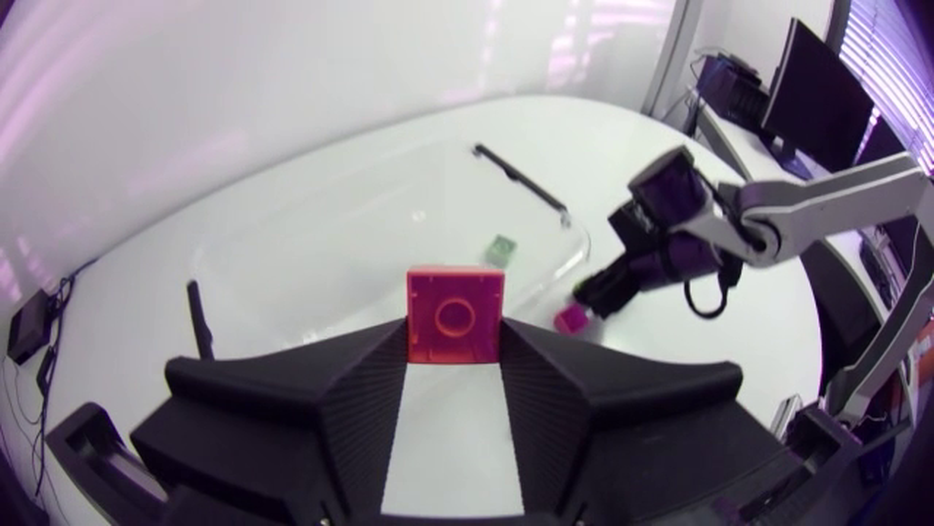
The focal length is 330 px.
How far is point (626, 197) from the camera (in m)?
0.539
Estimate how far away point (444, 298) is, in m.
0.103
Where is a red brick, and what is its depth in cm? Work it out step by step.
Location: (456, 310)
Edge pixels: (406, 316), (501, 316)
Apparent size = 501 − 406 = 95 px
Real size ≈ 3.0 cm
Depth = focal length × real size ÷ apparent size = 330 × 3.0 ÷ 95 = 10.4 cm
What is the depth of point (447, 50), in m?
0.610
